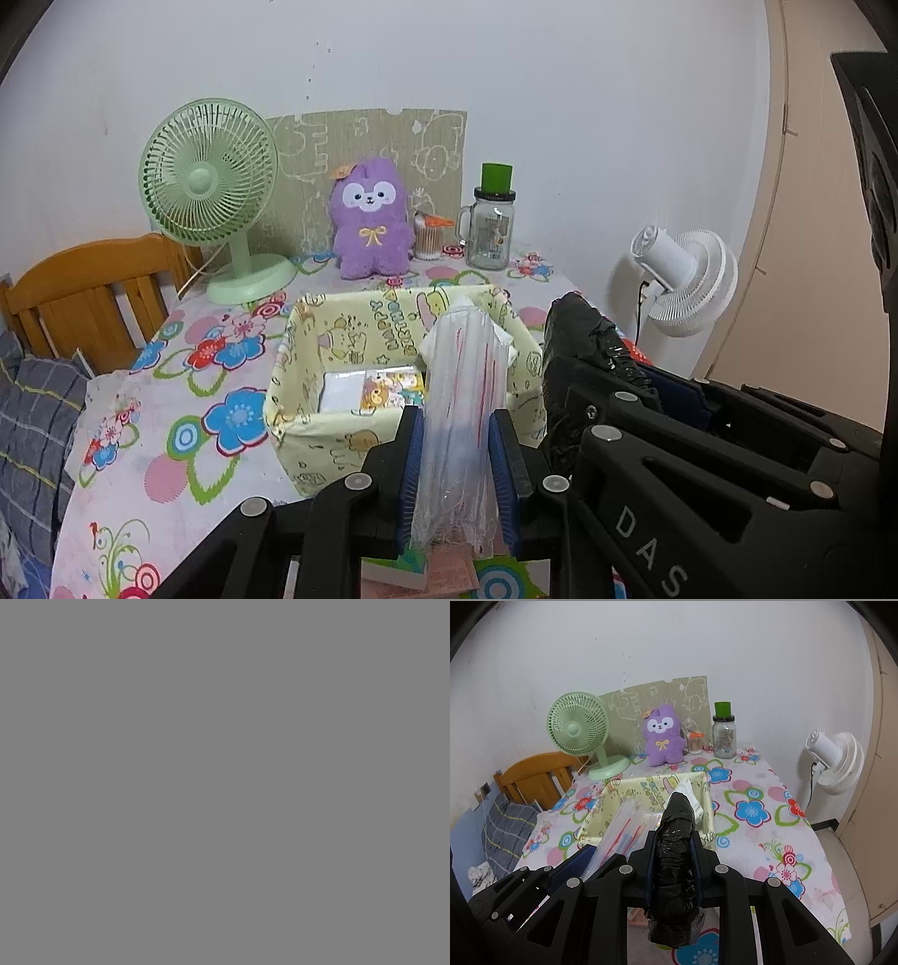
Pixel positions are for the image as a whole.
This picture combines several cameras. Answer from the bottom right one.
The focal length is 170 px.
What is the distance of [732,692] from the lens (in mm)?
537

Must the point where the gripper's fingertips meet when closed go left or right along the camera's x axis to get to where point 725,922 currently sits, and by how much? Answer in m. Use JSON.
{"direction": "right", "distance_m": 0.018}

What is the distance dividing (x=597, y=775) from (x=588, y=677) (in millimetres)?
405

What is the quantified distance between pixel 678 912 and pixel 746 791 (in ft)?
1.21

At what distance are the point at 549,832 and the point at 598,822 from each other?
0.24 metres

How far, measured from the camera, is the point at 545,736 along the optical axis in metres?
0.64

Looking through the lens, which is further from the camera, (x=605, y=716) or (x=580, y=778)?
(x=580, y=778)

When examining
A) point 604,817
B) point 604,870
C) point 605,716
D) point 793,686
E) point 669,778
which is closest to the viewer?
point 604,870

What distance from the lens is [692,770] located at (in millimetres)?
517

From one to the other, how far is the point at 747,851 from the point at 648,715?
529 millimetres

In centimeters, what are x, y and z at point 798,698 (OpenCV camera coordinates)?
(53.1, -39.7, 49.8)

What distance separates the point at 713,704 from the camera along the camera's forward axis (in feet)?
1.88

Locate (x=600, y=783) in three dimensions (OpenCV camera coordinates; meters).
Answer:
(-0.248, -0.034, 0.556)

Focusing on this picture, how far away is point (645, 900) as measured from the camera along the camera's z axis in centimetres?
6.4

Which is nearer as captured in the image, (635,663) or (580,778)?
(635,663)

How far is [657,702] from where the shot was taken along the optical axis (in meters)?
0.58

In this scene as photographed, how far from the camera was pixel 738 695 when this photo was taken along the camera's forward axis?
53.9 centimetres

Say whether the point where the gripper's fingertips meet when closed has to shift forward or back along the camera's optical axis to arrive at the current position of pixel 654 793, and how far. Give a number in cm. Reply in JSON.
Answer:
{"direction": "forward", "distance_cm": 20.6}

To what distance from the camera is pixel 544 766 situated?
2.363ft

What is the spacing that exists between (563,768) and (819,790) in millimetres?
1442

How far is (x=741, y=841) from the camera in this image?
0.28 m

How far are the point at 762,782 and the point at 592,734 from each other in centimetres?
49.7

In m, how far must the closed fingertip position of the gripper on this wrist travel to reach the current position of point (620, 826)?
0.05

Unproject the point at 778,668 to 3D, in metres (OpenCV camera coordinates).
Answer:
(0.412, -0.485, 0.443)

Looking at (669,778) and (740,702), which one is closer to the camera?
(669,778)

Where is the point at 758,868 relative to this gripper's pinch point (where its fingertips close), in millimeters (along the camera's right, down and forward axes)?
(137, 84, 103)

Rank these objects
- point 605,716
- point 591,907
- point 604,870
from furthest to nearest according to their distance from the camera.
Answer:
point 605,716
point 604,870
point 591,907
